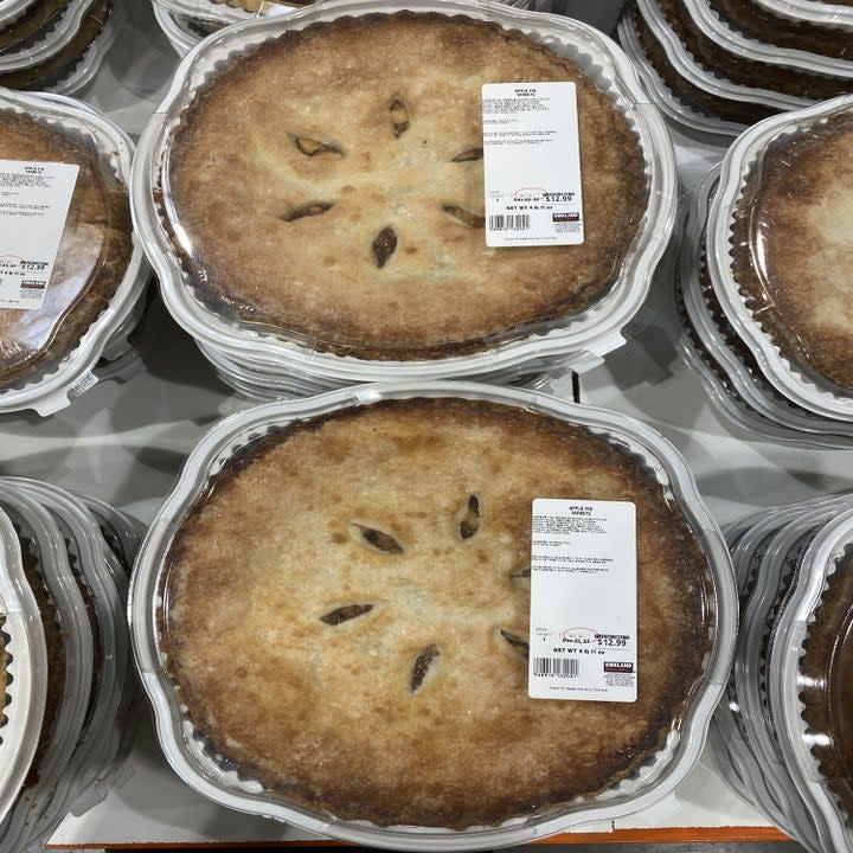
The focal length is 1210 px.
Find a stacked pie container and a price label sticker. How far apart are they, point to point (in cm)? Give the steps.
Stacked pie container: pixel (276, 805), depth ≈ 63.3 cm
Price label sticker: pixel (583, 601), depth ≈ 64.5 cm
Gap across the image ≈ 19.4 cm
Depth gap = 64.5 − 63.3 = 1.2 cm
Total distance = √(gap across the image² + depth gap²) = √(19.4² + 1.2²) = 19.4 cm
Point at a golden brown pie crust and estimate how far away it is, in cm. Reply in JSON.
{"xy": [421, 617], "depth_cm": 66.1}
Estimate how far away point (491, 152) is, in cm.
69.1
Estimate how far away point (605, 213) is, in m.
0.69
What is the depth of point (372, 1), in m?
0.72
